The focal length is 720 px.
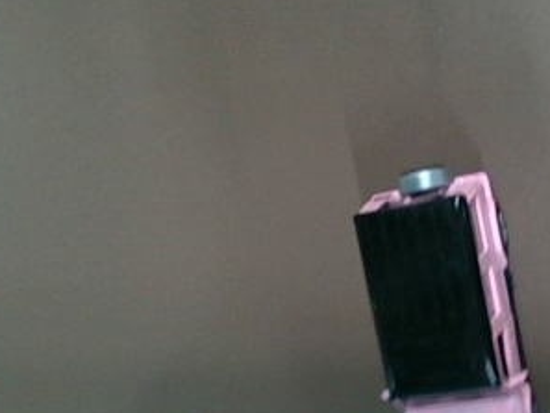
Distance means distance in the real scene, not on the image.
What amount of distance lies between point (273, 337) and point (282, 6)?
14.1 centimetres

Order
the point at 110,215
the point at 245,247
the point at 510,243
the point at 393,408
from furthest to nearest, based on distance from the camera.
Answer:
the point at 110,215 > the point at 245,247 > the point at 393,408 > the point at 510,243

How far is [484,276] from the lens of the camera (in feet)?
0.779

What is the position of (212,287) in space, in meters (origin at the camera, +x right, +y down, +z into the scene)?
(-0.027, 0.037, 0.328)

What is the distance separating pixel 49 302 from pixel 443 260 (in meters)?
0.208

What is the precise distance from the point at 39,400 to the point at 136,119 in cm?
14.7

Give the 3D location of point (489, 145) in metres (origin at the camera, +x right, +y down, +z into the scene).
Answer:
(0.085, -0.024, 0.277)

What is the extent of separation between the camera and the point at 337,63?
301mm

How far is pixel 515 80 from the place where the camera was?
0.893 ft

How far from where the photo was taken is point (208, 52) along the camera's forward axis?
12.81 inches

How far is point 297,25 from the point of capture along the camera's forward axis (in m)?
0.308

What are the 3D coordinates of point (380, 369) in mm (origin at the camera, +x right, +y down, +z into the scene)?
(44, 69, 296)

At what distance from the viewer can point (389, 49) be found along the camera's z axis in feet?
0.959

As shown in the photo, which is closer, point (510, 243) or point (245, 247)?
point (510, 243)

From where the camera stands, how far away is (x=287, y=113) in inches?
12.25

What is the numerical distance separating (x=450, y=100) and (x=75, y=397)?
22.7 cm

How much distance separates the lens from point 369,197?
0.297 metres

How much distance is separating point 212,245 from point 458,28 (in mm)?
141

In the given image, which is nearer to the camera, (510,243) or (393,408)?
(510,243)

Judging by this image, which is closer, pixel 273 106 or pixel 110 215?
pixel 273 106

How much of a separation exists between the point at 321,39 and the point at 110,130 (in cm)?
10.9

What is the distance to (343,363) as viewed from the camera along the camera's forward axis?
30.3 centimetres

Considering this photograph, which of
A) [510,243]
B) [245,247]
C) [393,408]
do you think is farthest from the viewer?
[245,247]
